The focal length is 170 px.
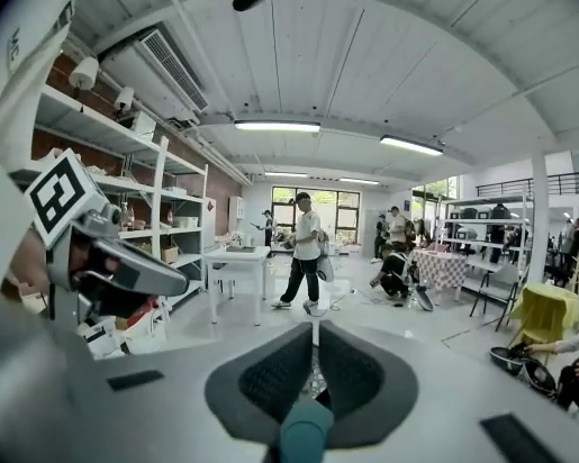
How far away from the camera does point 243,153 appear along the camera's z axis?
432.1 cm

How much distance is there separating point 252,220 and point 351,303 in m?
4.030

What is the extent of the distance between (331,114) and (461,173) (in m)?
3.956

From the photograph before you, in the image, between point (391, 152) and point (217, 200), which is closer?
point (391, 152)

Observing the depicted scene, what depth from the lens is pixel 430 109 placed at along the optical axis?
5.322 ft

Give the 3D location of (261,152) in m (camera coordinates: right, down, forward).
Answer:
(-0.749, -2.033, 4.178)

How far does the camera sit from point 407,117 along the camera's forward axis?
1970 millimetres

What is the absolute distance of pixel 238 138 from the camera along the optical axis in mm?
3443

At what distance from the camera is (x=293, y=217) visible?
514.6 cm

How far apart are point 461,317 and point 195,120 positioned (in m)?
4.879

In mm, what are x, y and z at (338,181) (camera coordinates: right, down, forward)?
(1492, -1549, 4948)

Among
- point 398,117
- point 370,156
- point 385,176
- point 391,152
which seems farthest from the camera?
point 385,176

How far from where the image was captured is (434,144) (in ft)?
7.620

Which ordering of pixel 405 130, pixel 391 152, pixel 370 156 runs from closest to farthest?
1. pixel 405 130
2. pixel 391 152
3. pixel 370 156

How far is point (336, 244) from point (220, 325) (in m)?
4.055

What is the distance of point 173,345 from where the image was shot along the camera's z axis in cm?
128.9

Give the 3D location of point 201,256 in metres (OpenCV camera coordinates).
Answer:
(-1.386, 0.387, 2.550)

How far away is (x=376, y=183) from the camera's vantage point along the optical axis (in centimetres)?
468.1

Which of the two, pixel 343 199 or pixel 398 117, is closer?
pixel 398 117

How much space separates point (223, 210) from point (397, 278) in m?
4.726

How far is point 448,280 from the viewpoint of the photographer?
6.060 feet

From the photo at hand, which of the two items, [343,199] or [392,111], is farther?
[343,199]

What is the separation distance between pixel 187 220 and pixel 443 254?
404.1 centimetres
